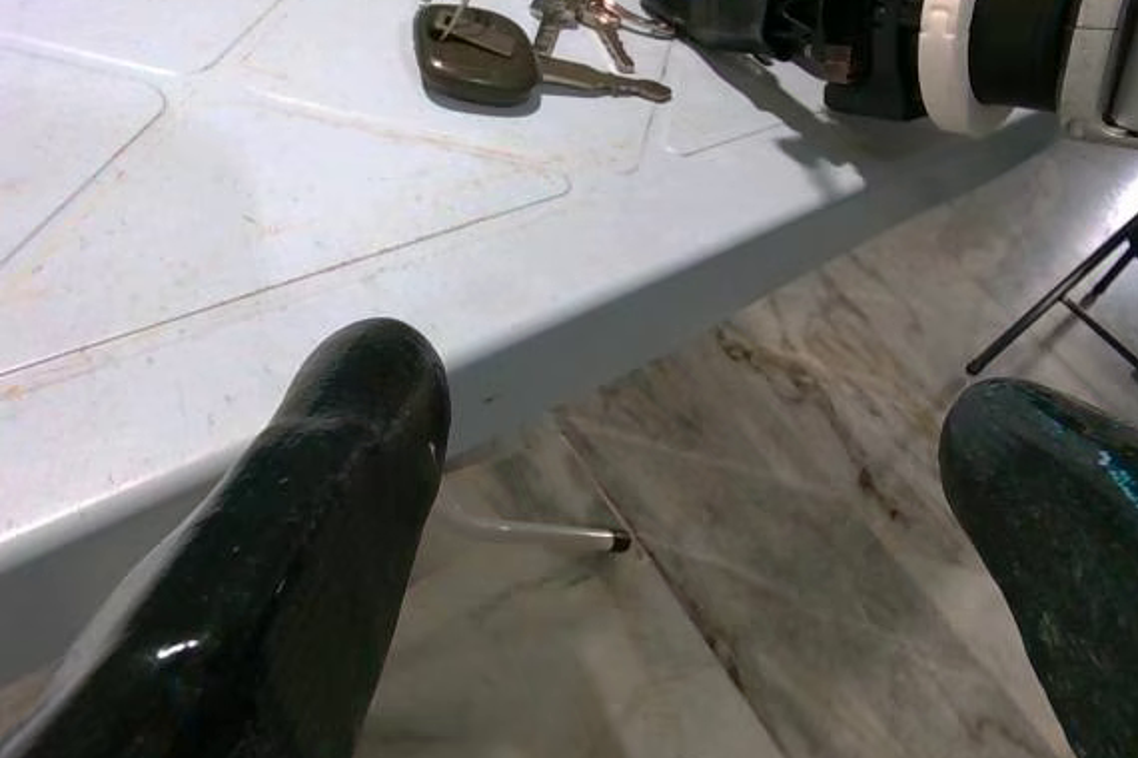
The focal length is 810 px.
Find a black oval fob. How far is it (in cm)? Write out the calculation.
Position in the image: (486, 62)
Opposite edges: (416, 48), (535, 63)
Size in the image = sqrt((535 - 416)^2 + (63 - 48)^2) = 120 px
Actual size ≈ 3.1 cm
Depth = focal length * actual size / size in the image = 810 * 3.1 / 120 = 20.9 cm
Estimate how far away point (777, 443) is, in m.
1.11
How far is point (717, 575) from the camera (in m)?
0.96
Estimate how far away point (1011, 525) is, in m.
0.09
